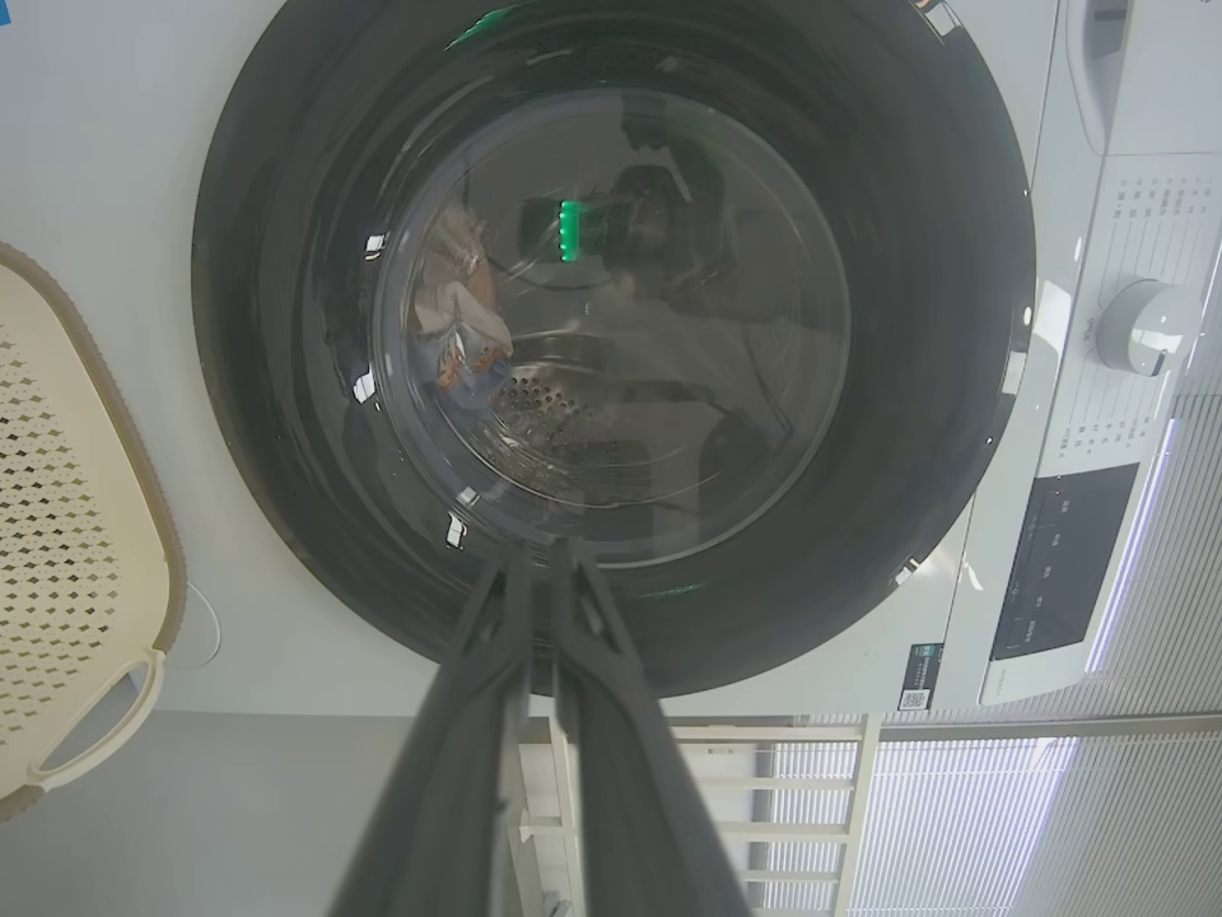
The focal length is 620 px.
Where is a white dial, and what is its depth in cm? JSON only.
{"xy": [1144, 329], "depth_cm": 41.8}
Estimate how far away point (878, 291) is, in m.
0.379
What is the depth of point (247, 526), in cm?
48.2
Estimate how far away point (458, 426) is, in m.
0.492
